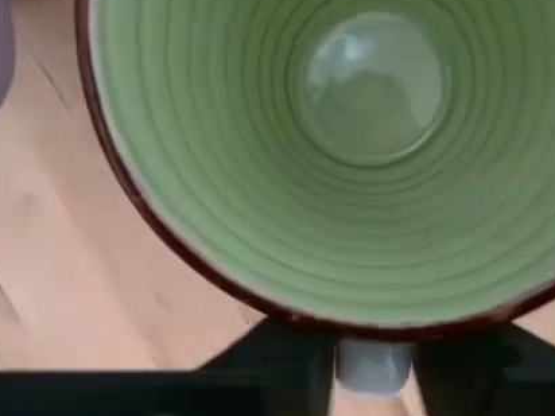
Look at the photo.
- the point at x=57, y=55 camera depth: 7 in.
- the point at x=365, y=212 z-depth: 4 in.
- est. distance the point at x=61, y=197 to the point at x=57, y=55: 2 in.
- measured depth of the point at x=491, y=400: 2 in.
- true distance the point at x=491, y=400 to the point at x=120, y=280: 6 in.
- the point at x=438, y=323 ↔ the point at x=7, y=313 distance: 8 in.
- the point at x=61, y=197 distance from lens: 7 in.
